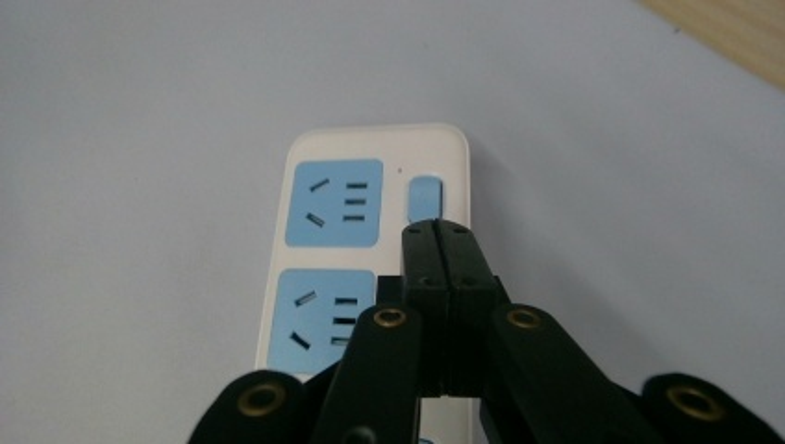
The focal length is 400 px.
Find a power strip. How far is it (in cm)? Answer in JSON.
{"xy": [376, 178], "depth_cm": 14.7}
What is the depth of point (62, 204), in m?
0.21
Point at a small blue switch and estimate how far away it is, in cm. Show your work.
Position in the image: (426, 184)
Edges: (410, 199), (441, 199)
Size in the image = 441 − 410 = 31 px
Real size ≈ 1.1 cm
Depth = focal length × real size / size in the image = 400 × 1.1 / 31 = 14.2 cm
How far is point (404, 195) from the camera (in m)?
0.14
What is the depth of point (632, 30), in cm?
18.3
